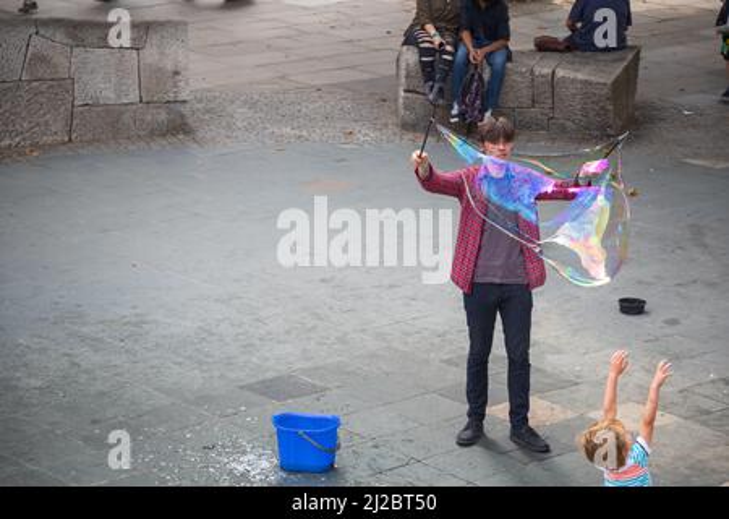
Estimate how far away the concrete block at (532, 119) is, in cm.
1378.1
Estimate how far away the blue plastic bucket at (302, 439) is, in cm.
718.4
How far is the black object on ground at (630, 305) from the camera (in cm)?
948.4
